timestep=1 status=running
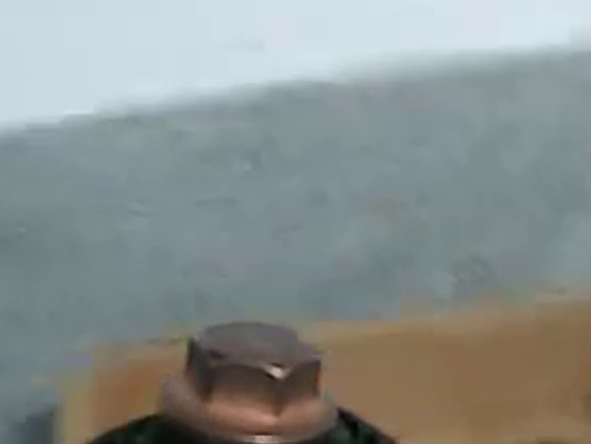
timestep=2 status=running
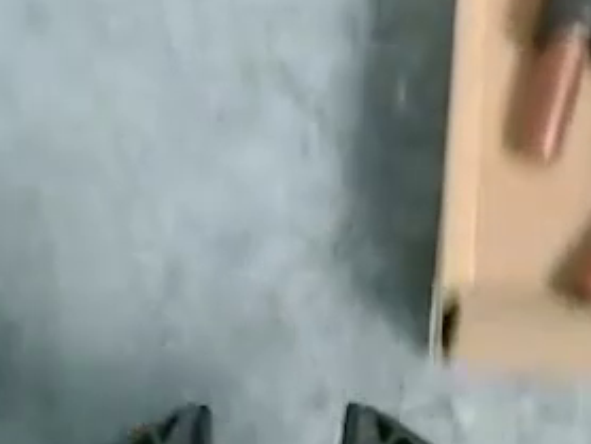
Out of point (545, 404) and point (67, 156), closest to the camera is point (545, 404).
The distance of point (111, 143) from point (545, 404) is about 4.4 inches.
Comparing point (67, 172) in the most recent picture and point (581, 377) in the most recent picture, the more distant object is point (67, 172) in the most recent picture.
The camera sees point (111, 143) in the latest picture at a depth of 8.8 inches.
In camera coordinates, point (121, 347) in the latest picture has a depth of 7.8 inches.
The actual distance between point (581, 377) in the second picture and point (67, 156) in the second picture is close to 4.8 inches.
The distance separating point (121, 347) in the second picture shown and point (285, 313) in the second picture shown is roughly 1.4 inches.
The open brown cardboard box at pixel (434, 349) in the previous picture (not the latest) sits 9.2 inches from the camera.
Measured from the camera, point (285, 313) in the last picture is 7.9 inches away.
